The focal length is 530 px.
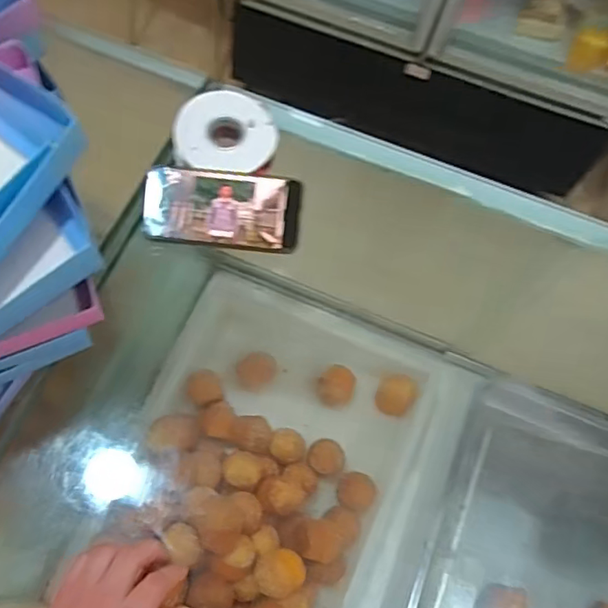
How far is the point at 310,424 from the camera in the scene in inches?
33.26

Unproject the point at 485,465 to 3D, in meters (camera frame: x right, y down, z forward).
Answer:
(0.287, 0.268, 0.876)

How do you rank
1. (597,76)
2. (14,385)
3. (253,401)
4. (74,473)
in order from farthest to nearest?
(597,76)
(253,401)
(74,473)
(14,385)

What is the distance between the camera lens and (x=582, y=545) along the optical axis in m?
0.807

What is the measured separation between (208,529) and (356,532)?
230 millimetres

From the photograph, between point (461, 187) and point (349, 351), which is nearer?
point (461, 187)

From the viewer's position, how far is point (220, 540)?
0.596m

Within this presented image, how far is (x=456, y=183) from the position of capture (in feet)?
2.181

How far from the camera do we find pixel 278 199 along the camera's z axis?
590 millimetres

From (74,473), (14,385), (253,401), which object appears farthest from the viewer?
(253,401)

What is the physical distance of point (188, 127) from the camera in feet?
1.996

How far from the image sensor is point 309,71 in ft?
6.328

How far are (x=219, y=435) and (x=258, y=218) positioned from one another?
338 millimetres

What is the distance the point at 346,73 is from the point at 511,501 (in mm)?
1487

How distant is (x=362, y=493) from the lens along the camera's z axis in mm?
768

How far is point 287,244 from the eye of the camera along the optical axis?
582 mm

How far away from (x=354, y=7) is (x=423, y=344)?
125.3 centimetres

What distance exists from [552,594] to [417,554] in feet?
0.689

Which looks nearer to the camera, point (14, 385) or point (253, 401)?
point (14, 385)

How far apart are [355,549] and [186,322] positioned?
454 mm

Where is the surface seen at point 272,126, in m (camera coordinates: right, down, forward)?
(-0.041, -0.180, 0.637)

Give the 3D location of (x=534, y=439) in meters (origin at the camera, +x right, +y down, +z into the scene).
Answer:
(0.359, 0.223, 0.882)

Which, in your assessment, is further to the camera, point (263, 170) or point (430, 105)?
point (430, 105)
